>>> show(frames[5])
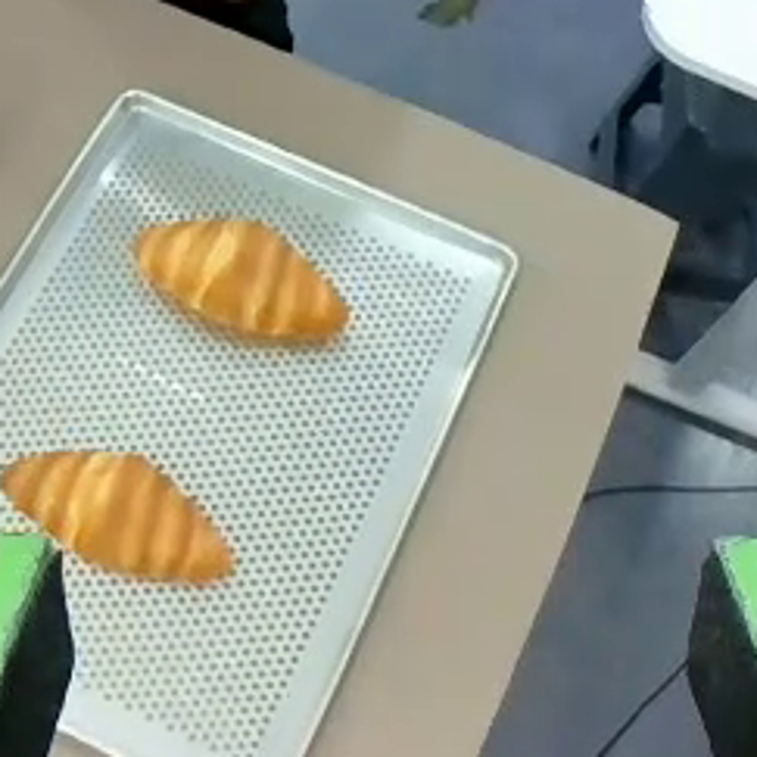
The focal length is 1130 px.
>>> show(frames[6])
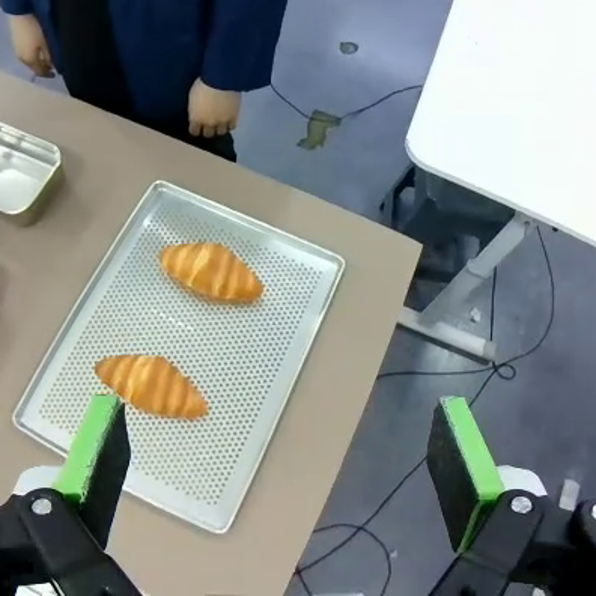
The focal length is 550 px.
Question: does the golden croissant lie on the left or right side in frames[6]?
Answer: Left

